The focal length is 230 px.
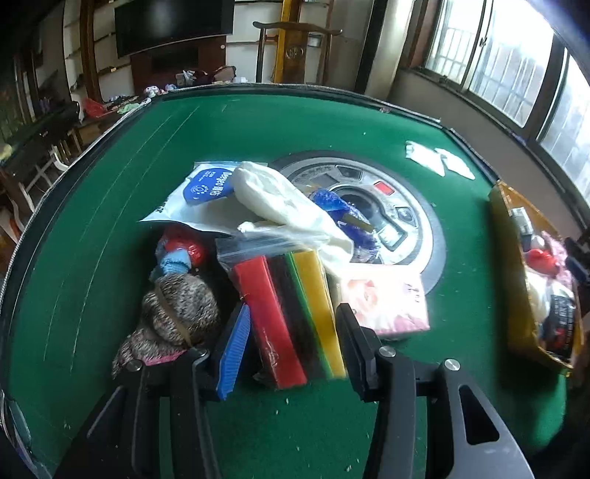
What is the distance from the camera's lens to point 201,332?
0.378 ft

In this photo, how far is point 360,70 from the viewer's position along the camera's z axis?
57.82 inches

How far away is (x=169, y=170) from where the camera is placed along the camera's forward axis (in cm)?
25.1

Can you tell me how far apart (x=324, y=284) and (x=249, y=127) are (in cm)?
31.6

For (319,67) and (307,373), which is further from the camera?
(319,67)

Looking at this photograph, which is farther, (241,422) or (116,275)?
(116,275)

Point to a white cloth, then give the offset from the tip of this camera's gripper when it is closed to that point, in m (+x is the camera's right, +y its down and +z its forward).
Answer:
(284, 201), offset (-0.005, -0.065, 0.011)

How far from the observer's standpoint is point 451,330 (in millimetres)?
163

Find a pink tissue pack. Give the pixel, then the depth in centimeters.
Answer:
[384,300], 14.8 centimeters

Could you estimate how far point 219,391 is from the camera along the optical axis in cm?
6.2

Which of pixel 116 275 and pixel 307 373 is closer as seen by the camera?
pixel 307 373

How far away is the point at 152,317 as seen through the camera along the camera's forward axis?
0.104 metres

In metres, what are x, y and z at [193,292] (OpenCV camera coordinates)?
(-0.056, 0.024, 0.119)

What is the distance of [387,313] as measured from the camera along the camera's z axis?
144mm

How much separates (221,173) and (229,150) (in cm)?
9.8

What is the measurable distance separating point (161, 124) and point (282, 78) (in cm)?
101.1

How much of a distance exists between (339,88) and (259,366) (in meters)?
2.468

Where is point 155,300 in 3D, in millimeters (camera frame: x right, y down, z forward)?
(-75, 28, 107)

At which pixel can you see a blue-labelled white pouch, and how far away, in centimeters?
(201, 195), 17.4 centimeters

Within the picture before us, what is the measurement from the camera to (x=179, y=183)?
237 mm

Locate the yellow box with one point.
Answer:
(516, 280)

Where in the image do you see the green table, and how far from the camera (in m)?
(122, 184), 0.230 m
